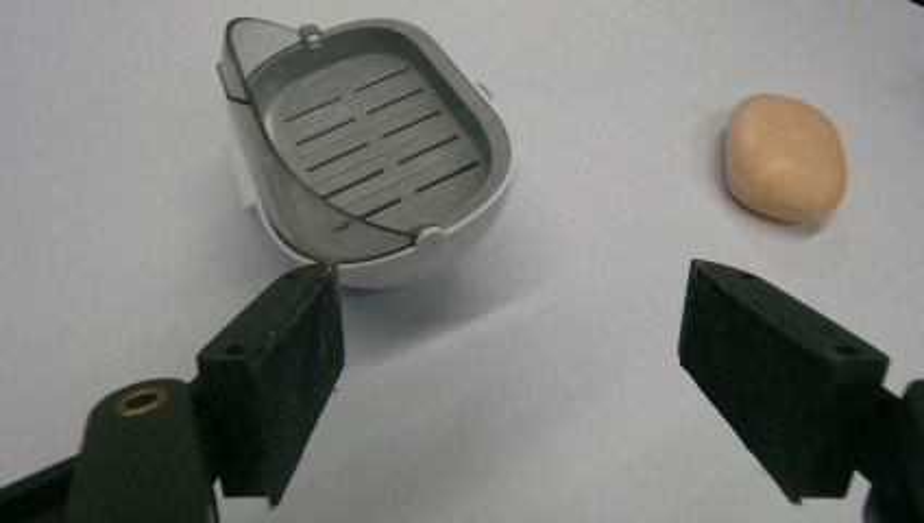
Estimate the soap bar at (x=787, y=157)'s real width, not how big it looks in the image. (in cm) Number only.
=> 5.9
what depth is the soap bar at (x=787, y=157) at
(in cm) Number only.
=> 22.7
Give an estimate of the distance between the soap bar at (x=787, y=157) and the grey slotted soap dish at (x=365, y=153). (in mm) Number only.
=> 200
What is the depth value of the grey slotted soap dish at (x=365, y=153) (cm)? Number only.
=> 18.3
